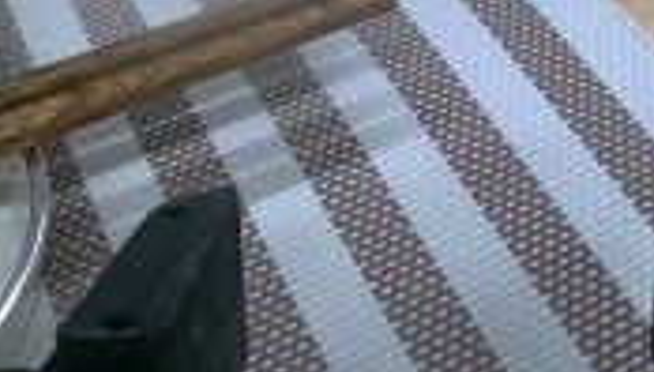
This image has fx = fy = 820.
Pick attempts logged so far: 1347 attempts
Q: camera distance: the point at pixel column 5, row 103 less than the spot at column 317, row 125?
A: yes
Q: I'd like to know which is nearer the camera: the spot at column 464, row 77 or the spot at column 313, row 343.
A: the spot at column 313, row 343
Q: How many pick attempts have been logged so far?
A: So far, 1347 pick attempts have been logged.
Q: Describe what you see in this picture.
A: A woven surface with alternating brown and pale stripes fills most of the view. A long brown wooden piece crosses the upper left, above part of a round, shiny rim at the left edge. A dark, blocky part, probably the gripper's, juts in from the bottom left.
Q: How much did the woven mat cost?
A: Can't tell from the photo.
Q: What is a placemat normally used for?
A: Protecting the table under dishes.
